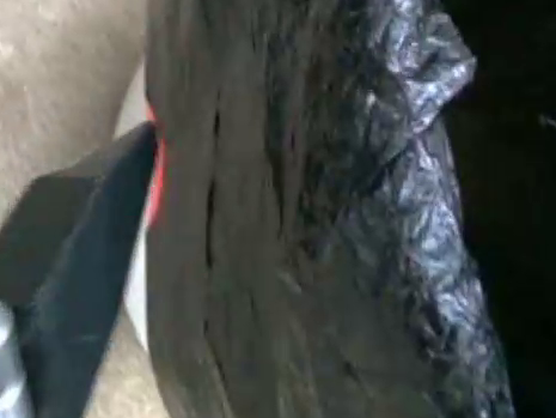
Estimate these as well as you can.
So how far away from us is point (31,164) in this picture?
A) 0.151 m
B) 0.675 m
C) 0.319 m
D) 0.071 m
C)
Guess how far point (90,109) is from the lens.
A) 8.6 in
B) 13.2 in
B)
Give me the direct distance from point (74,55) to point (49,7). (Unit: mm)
24 mm.
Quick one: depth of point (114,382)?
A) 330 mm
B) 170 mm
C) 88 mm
A)
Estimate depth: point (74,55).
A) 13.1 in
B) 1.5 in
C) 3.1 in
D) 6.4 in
A)
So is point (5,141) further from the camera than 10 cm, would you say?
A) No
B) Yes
B)
